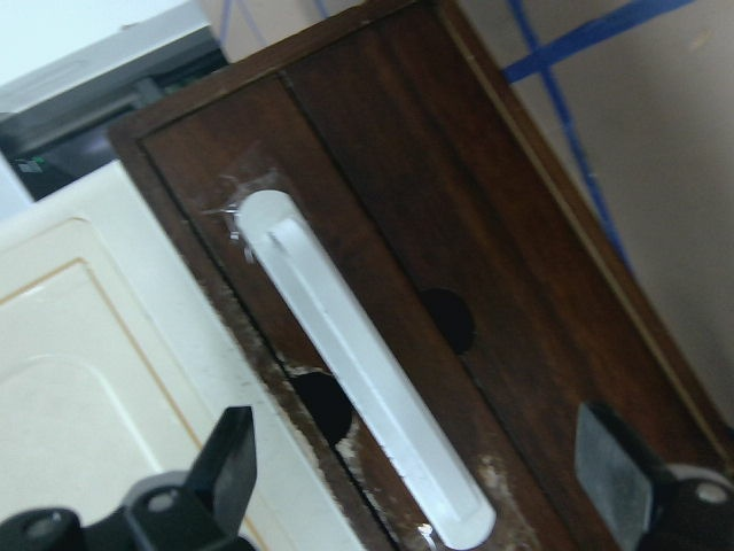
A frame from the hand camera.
The up/down offset of the white bar at 289,251 from the tool axis, in the end effector's frame, is 0.031 m up.
To be in line with the white bar at 289,251, the fingertips should slide 0.052 m to the left.
